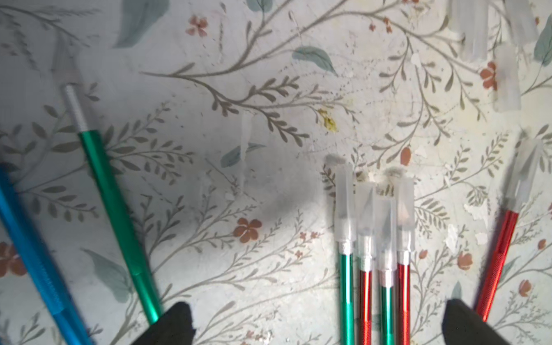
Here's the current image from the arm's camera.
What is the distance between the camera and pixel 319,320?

16.5 cm

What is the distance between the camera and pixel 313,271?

16.2 cm

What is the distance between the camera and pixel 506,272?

17.5 cm

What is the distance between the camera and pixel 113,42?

14.1 cm

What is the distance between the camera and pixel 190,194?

15.1 cm

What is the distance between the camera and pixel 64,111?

14.2 cm

